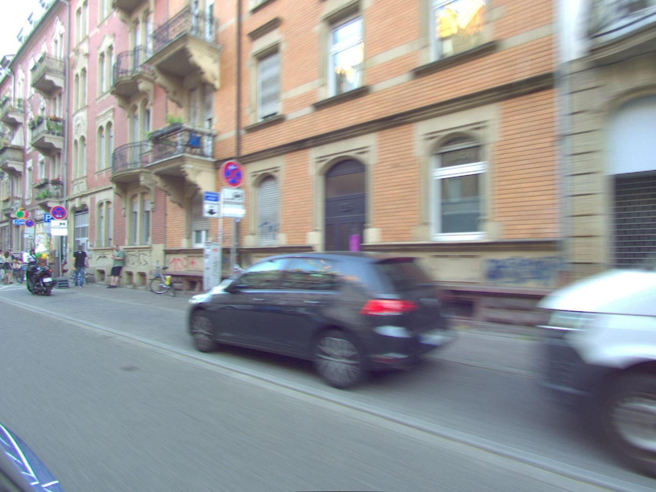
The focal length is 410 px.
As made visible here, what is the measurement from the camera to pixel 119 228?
17870mm

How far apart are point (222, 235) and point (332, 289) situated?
28.9 ft

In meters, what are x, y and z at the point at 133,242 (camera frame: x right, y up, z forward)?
(-8.15, 0.15, 17.49)

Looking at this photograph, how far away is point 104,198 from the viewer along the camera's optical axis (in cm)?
1951

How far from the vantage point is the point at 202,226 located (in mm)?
13776

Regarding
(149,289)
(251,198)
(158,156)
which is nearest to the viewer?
(251,198)

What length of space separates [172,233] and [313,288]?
11.5 metres

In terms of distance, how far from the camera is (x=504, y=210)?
6955 millimetres

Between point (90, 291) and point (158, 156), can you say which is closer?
point (158, 156)

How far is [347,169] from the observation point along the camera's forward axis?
31.7ft

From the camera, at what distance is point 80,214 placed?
73.4ft

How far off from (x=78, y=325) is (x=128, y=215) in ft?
32.1

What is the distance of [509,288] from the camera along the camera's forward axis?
6.78 m

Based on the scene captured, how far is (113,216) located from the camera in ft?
61.4

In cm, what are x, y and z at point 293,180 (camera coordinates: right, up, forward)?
(-87, 164, 1059)

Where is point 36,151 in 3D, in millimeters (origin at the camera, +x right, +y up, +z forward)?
(-17622, 5550, 25365)

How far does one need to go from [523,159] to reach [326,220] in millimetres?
4722

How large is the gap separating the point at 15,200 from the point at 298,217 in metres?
29.6

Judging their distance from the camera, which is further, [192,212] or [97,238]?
[97,238]

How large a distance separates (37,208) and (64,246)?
20.4ft

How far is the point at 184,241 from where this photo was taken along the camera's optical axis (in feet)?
46.3

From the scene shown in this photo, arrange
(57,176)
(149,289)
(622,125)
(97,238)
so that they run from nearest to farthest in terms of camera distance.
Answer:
(622,125)
(149,289)
(97,238)
(57,176)

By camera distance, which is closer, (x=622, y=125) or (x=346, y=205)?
(x=622, y=125)
